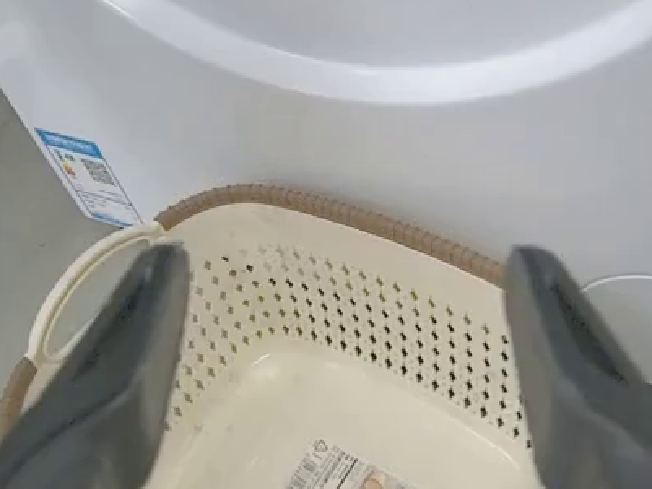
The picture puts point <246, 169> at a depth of 53 cm.
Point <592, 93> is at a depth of 35 cm.
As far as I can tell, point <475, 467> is 52 cm from the camera.
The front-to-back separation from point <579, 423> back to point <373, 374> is 49 cm.
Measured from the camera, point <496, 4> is 36 cm away.
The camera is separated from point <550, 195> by 41 cm.
